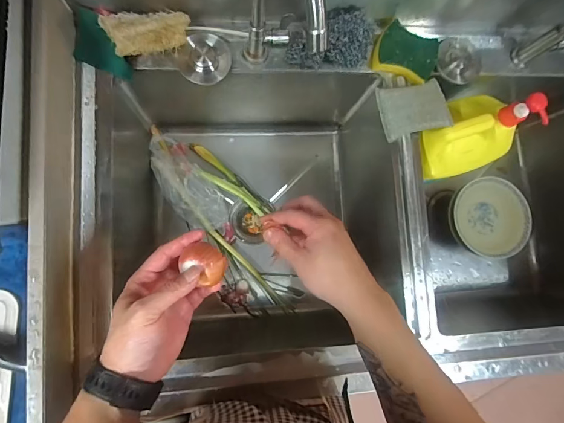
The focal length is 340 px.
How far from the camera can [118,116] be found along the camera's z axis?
55.3 cm

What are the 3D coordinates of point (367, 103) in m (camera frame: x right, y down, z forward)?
(0.171, -0.216, 0.692)

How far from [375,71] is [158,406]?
0.626m

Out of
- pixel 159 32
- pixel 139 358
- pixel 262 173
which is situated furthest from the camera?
pixel 262 173

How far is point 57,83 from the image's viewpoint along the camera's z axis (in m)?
0.471

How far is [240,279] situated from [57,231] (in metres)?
0.416

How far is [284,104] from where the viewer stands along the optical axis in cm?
79.8

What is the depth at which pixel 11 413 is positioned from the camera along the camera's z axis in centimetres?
43.9

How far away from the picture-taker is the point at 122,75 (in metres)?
0.531

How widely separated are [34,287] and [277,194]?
0.518 m

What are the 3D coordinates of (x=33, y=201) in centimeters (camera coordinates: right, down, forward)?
(-30.9, -1.2, 42.7)

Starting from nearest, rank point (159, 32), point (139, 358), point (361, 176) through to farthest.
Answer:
point (139, 358)
point (159, 32)
point (361, 176)

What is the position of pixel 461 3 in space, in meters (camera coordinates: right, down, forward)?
(0.306, -0.355, 0.590)

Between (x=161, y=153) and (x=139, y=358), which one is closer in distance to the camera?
(x=139, y=358)

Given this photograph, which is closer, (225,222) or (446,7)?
(446,7)

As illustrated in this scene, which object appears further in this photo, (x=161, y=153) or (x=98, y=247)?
(x=161, y=153)

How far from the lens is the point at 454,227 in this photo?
2.575 feet

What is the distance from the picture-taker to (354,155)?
2.566 feet

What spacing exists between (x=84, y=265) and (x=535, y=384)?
1728 mm

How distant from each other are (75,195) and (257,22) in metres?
0.363

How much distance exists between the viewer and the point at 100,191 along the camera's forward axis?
51.9 centimetres

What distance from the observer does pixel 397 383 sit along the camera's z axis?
33.3 centimetres

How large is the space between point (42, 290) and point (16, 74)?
299 millimetres
